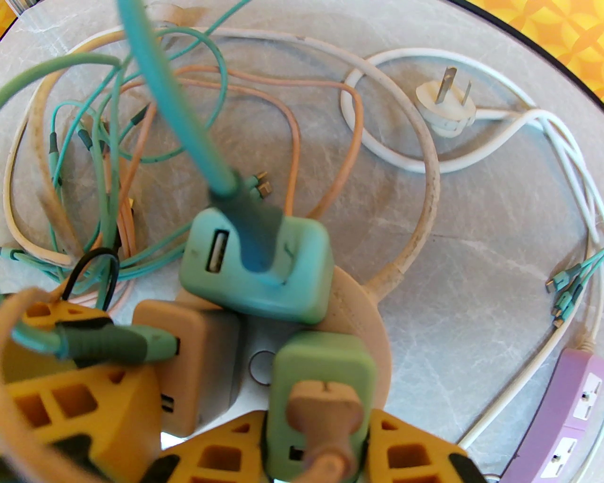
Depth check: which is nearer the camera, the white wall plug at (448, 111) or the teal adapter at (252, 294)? The teal adapter.
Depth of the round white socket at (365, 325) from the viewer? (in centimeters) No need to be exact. 10 cm.
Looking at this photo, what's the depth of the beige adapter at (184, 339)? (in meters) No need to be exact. 0.08 m.
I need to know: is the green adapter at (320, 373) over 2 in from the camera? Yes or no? Yes.
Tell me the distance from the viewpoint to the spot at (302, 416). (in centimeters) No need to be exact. 6 cm.
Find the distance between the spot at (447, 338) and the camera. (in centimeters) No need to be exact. 16 cm.
